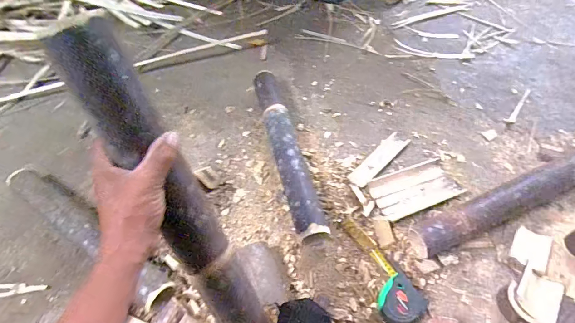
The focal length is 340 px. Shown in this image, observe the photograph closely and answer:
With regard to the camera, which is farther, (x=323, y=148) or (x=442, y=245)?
(x=323, y=148)

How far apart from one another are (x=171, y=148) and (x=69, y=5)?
102.1cm

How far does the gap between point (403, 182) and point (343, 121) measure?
0.231 metres

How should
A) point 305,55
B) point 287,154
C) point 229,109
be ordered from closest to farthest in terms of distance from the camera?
point 287,154, point 229,109, point 305,55

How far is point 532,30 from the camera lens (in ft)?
3.328

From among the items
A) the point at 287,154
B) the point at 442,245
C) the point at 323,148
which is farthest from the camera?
the point at 323,148

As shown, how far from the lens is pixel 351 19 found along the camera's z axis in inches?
44.05

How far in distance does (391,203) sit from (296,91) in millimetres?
418

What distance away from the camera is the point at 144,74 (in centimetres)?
92.8

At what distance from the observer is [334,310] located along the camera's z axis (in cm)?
64.0

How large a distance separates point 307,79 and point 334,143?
0.247m

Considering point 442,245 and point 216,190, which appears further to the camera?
point 216,190

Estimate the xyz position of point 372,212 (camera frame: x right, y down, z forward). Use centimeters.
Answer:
(18.4, 10.9, 73.0)

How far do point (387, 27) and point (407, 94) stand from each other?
29.5 cm

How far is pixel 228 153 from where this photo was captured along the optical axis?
858mm

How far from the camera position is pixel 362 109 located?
91.4 cm

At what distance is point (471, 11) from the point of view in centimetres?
109.6

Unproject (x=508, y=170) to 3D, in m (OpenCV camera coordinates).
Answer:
(0.509, 0.020, 0.774)

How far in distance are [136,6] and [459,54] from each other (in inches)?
40.54

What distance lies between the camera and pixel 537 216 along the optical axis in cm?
71.4

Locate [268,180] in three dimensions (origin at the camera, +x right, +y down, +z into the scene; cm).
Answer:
(-4.4, 4.6, 80.4)

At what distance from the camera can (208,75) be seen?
1.050m

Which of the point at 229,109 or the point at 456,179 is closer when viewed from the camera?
the point at 456,179
